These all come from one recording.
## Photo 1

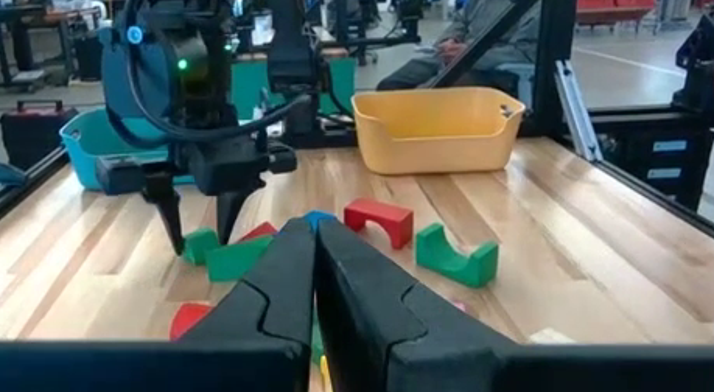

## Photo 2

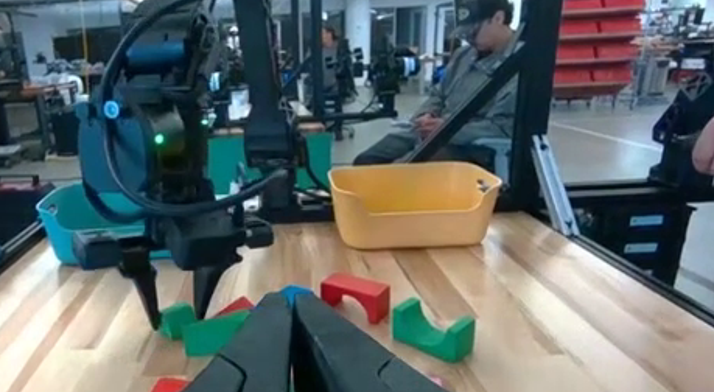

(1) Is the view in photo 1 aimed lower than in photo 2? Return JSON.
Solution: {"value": "yes"}
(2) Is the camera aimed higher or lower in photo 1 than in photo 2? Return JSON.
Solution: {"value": "lower"}
